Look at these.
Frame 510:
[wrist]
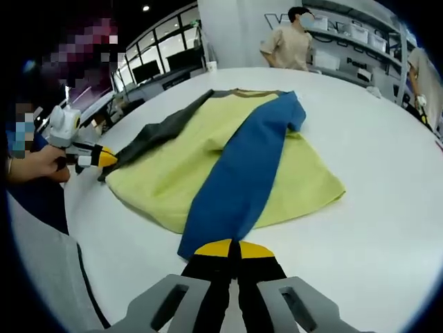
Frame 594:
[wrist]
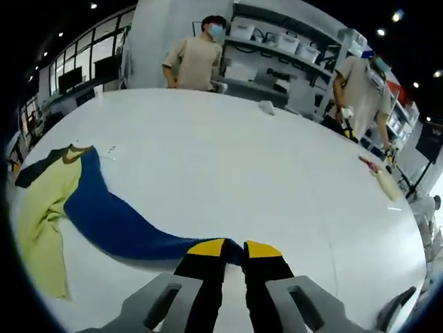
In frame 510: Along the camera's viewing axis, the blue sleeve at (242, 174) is 6.3 inches out.
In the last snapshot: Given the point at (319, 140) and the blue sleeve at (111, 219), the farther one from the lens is the point at (319, 140).
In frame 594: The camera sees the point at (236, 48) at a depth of 63.8 inches.
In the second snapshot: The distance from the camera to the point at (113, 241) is 5.6 inches.
